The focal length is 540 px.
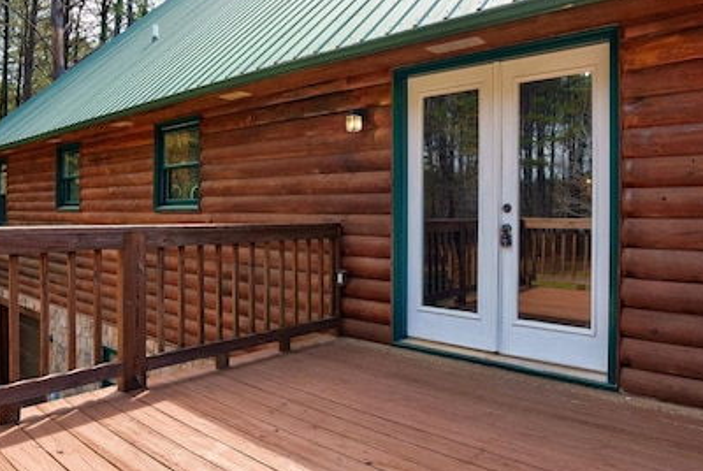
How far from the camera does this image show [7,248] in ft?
9.40

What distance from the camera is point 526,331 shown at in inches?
139

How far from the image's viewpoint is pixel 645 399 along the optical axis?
9.80 feet

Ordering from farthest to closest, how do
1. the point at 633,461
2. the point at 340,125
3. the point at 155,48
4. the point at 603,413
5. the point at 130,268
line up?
the point at 155,48 > the point at 340,125 > the point at 130,268 > the point at 603,413 > the point at 633,461

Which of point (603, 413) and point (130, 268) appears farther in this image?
point (130, 268)

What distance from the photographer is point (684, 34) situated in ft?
9.19

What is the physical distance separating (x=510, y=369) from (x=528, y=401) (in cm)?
51

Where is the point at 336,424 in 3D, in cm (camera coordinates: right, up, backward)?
(-7, -95, -281)

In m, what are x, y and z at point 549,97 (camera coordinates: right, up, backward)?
(1.27, 0.89, -3.40)

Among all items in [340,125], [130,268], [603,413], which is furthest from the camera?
[340,125]

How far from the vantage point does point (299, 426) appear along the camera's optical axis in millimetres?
2795

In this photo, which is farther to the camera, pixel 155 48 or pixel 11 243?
pixel 155 48

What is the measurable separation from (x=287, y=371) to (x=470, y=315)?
132cm

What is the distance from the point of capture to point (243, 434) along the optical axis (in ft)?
8.90

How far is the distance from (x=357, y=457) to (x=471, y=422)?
670mm

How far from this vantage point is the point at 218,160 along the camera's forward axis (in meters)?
5.96

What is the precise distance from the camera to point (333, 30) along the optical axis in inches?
158

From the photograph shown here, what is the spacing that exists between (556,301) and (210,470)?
2.24 m

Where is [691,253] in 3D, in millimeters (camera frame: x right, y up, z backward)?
(1815, -96, -2833)

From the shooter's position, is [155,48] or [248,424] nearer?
[248,424]

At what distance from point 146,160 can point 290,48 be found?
360 cm

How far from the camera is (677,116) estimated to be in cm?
284

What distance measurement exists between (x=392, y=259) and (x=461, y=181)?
82cm
